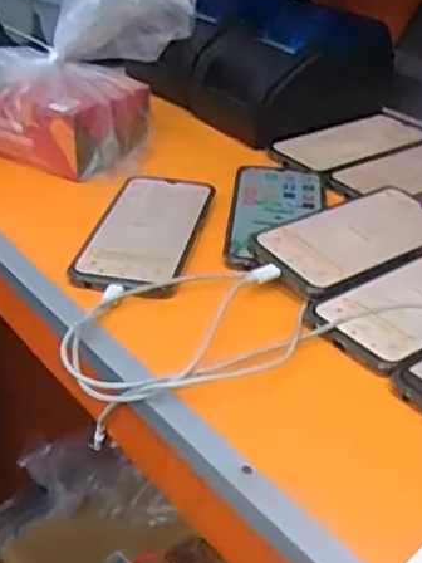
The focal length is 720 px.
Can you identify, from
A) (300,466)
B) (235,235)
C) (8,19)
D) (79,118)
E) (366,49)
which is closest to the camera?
(300,466)

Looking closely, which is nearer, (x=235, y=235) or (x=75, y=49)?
(x=235, y=235)

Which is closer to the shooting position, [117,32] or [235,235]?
[235,235]

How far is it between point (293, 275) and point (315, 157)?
0.757 feet

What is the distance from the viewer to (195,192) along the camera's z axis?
61.8 centimetres

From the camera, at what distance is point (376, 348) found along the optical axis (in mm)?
457

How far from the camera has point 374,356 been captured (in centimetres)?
45.3

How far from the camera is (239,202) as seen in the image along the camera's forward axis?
618 mm

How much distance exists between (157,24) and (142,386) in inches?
15.98

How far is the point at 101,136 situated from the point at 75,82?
0.066m

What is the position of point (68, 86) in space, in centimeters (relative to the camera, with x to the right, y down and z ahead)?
(-12.7, -17.2, 66.5)

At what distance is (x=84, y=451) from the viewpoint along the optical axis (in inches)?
42.88

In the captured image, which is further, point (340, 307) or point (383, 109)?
point (383, 109)

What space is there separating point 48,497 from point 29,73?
68.8 cm

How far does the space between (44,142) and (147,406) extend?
0.329 meters

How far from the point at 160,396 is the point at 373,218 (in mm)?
252

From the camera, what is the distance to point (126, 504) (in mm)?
1067

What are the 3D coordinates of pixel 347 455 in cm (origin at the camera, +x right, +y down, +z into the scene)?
(7.5, 9.6, 39.1)

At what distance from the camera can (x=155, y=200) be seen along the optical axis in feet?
2.012

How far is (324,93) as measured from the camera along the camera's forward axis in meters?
0.777

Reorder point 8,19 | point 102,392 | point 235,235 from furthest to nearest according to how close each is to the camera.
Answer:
point 8,19 → point 235,235 → point 102,392

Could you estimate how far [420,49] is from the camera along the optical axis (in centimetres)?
81.5

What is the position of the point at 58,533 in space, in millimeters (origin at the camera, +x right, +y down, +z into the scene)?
(-230, 379, 1049)
